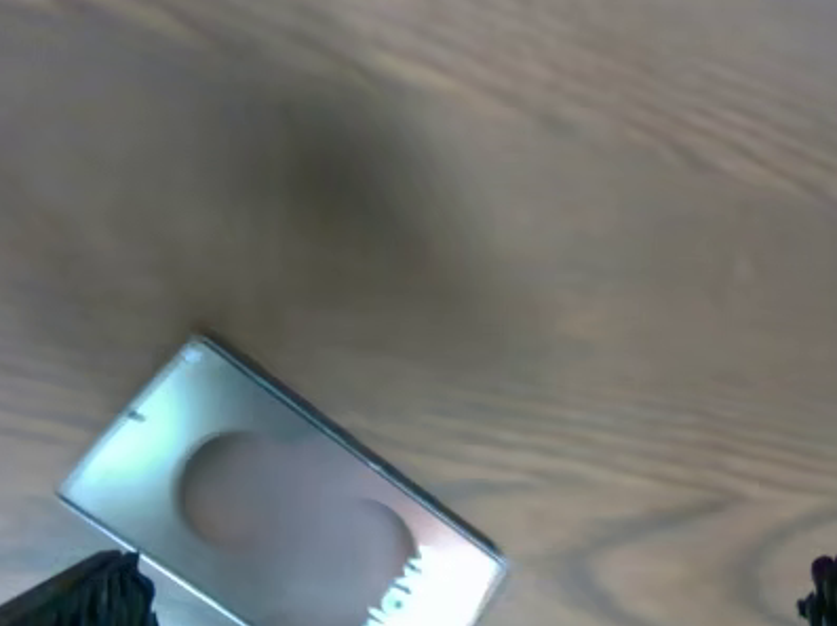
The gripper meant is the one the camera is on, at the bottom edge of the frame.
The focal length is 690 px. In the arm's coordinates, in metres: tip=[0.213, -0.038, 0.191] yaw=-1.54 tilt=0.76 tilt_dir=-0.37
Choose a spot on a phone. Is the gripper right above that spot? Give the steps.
Phone: at (224, 479)
Going straight down, the gripper lands at: (318, 541)
Offset right in the image ≈ -0.039 m
Offset up in the image ≈ 0.023 m
Image right, in the arm's axes = (cos(yaw), sin(yaw)) = (cos(-1.54), sin(-1.54)) = (0.031, -1.000)
Image up, in the arm's axes = (-sin(yaw), cos(yaw)) = (1.000, 0.031)
Move = offset right × image right + offset up × image up = -0.039 × (0.031, -1.000) + 0.023 × (1.000, 0.031) = (0.022, 0.040) m
Target = tip + move = (0.213, -0.038) + (0.022, 0.040) = (0.235, 0.002) m
Distance to move = √(0.022² + 0.040²) = 0.046 m
Lined up (within 0.02 m)? 0.046 ≥ 0.02, so no
